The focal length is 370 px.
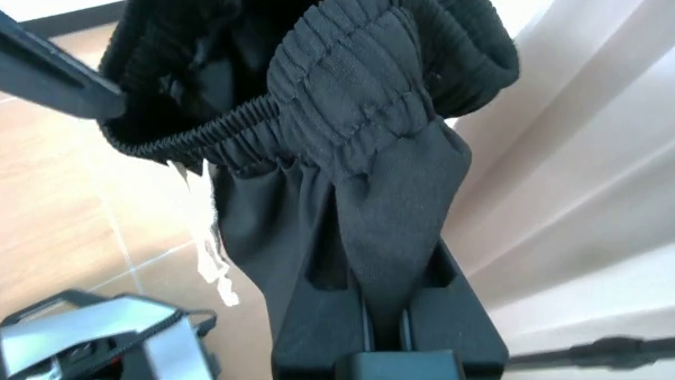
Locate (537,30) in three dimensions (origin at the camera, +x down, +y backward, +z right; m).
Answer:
(-0.245, -0.551, 0.309)

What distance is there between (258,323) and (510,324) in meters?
0.71

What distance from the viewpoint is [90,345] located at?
78.7 centimetres

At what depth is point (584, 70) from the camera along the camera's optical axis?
1.822ft

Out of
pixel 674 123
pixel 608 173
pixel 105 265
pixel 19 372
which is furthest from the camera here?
pixel 105 265

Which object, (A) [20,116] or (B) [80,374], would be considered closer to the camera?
(B) [80,374]

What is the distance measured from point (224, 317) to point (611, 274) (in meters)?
0.96

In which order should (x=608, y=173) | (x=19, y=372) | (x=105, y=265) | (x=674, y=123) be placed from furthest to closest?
(x=105, y=265), (x=19, y=372), (x=608, y=173), (x=674, y=123)

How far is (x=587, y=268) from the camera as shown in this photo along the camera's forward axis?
64.6 centimetres

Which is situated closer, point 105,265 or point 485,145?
point 485,145

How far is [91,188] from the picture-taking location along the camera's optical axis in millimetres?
1172

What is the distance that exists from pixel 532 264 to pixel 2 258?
1.42 m

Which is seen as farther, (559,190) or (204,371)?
(204,371)

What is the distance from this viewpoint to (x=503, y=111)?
2.272ft

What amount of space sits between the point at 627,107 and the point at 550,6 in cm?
18.0

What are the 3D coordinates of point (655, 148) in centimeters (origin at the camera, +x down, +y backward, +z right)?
(-5.8, -50.5, 45.2)

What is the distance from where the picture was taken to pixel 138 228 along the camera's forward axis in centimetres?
114.0

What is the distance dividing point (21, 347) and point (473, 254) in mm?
1061

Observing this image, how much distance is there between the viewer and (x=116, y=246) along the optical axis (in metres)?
1.10

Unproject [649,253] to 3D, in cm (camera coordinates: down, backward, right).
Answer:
(9.7, -54.4, 47.8)

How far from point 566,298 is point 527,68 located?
0.47 meters

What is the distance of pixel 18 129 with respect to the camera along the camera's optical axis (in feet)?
4.00

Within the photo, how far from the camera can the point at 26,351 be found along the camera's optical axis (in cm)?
74.5
